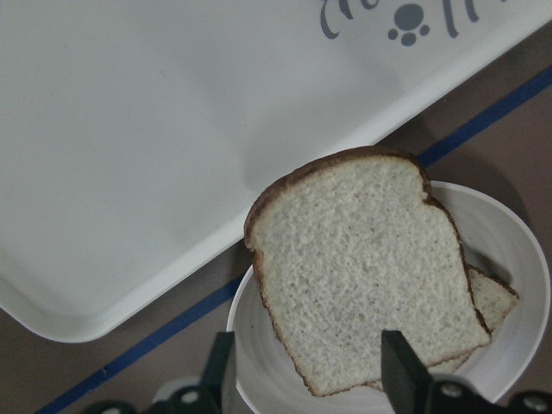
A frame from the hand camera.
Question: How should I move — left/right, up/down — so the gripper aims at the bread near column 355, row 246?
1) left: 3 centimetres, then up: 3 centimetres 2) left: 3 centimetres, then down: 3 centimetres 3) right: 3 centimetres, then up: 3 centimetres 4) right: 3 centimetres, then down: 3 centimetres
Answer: 3) right: 3 centimetres, then up: 3 centimetres

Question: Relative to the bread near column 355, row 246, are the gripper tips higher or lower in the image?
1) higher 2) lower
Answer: 2) lower

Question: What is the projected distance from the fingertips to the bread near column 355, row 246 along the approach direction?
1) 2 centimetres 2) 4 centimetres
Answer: 2) 4 centimetres

